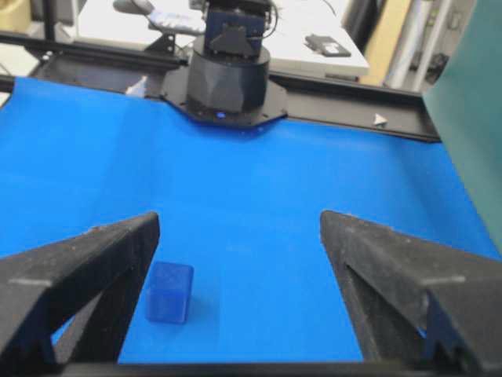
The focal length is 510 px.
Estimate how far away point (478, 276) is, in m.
0.09
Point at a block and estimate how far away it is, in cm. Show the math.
Position in the image: (169, 293)
Edge pixels: (165, 323), (172, 263)
Span in the image = sqrt((172 - 165)^2 + (323 - 263)^2) = 60 px
Real span ≈ 5.6 cm
Distance = focal length * real span / span in the image = 510 * 5.6 / 60 = 47.6 cm
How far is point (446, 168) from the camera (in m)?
0.77
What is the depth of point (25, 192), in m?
0.57
